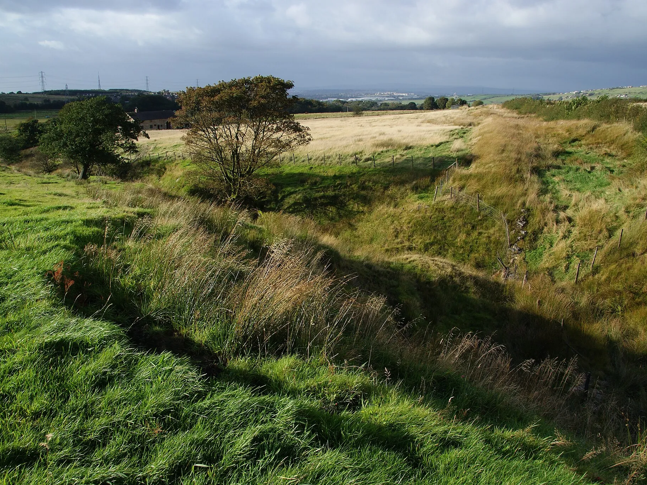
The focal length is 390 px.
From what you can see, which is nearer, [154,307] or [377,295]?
[154,307]

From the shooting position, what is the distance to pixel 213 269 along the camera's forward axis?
6.11 meters

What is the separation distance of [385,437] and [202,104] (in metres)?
24.3

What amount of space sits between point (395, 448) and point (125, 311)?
12.2 ft

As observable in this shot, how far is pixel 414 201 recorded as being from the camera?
23.5 metres

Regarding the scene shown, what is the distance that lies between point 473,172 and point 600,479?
75.4 ft

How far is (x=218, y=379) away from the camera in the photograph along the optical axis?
4.03m

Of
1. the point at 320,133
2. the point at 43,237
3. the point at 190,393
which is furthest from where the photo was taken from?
the point at 320,133

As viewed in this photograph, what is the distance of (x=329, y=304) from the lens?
249 inches

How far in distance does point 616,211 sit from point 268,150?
65.2 feet

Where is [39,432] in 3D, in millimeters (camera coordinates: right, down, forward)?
(-2121, 1418, 2955)

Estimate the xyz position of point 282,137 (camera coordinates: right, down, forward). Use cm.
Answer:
(-275, -708, 2650)

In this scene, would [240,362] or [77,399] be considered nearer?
[77,399]

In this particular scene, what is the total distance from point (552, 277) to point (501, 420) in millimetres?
14325

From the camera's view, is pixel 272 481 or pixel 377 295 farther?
pixel 377 295

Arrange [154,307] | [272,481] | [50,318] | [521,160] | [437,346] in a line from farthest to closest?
[521,160] → [437,346] → [154,307] → [50,318] → [272,481]

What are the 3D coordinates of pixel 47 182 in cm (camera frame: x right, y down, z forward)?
(-1285, -280, 1837)

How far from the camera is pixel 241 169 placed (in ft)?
85.6

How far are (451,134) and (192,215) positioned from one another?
1169 inches

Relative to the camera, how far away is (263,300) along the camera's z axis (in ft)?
17.1

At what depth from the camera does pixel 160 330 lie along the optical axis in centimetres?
480

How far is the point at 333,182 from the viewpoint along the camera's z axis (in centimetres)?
2768

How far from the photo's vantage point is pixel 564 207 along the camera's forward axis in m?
20.3
